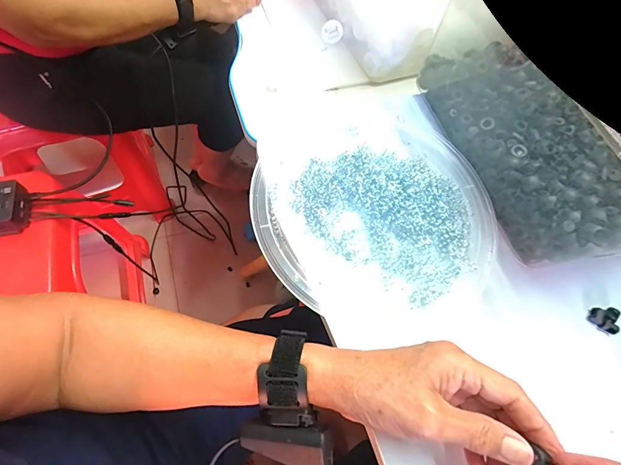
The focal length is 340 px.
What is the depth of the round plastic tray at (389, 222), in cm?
34.5
